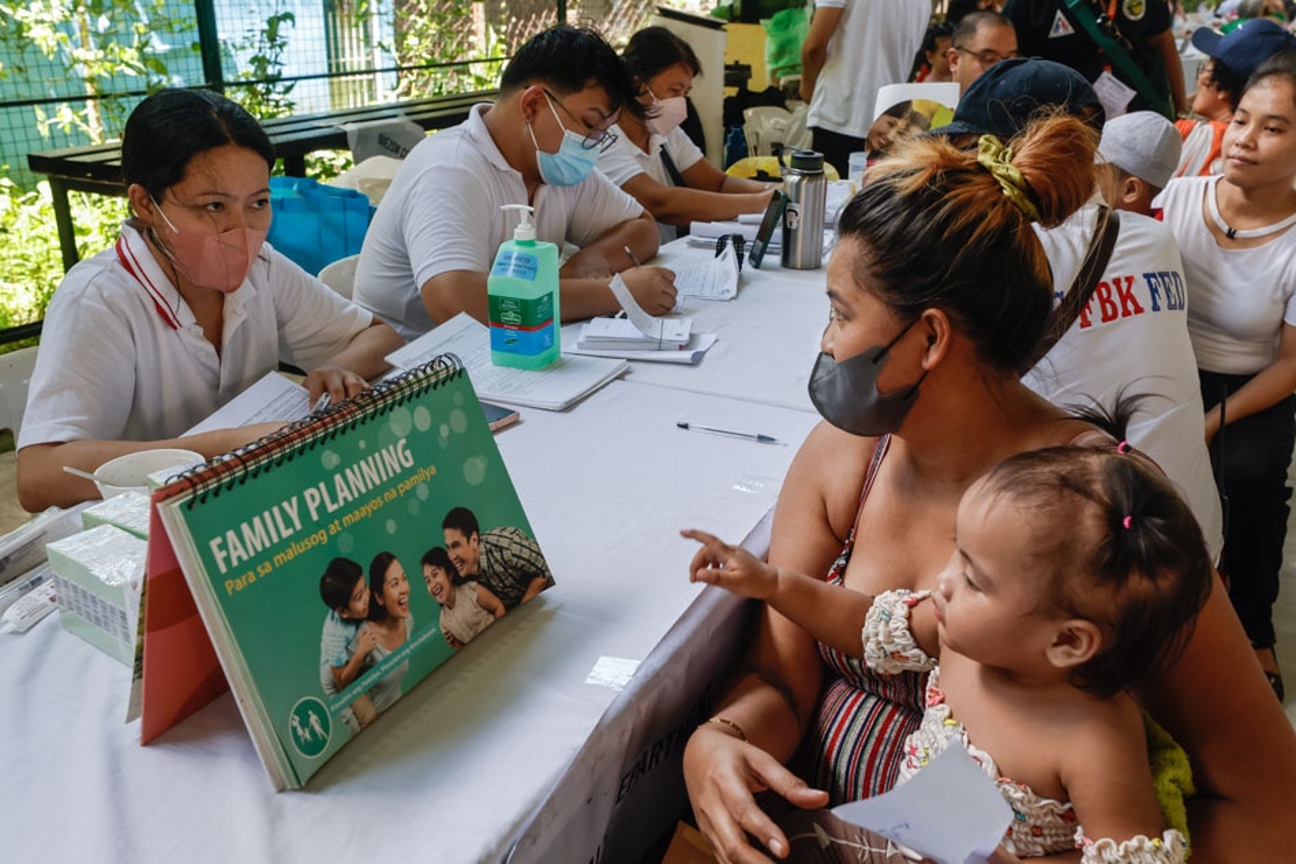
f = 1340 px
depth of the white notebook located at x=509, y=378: 1.8 m.
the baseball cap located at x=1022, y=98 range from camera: 1.9 m.
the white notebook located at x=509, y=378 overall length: 0.3 m.
